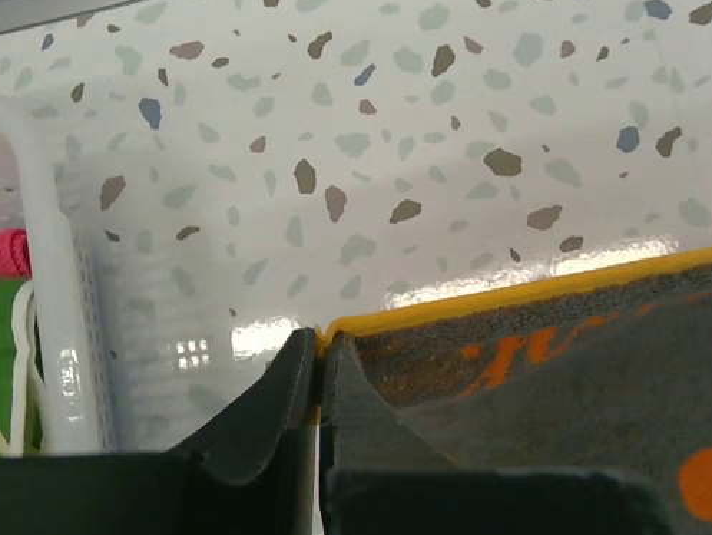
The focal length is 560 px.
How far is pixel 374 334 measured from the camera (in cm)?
15.1

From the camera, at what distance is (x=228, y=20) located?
0.34 metres

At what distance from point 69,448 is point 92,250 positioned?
0.14m

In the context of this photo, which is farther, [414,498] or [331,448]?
[331,448]

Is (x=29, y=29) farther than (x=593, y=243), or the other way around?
(x=29, y=29)

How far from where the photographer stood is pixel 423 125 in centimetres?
32.0

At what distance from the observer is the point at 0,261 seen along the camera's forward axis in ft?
0.92

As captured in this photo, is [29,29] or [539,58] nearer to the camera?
[539,58]

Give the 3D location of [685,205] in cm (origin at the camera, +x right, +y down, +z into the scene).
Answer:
(18.2, -3.4, 30.5)

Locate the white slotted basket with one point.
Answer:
[58, 319]

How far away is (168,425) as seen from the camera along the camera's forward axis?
1.017 ft

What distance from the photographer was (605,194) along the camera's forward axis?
0.31 metres

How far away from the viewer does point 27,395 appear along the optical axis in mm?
252

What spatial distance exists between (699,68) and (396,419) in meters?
0.32

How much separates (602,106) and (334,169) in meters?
0.16

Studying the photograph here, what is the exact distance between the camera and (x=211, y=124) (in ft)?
1.08

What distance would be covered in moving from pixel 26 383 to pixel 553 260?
26.9cm

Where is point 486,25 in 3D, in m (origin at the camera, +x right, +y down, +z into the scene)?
(0.077, -0.143, 0.324)
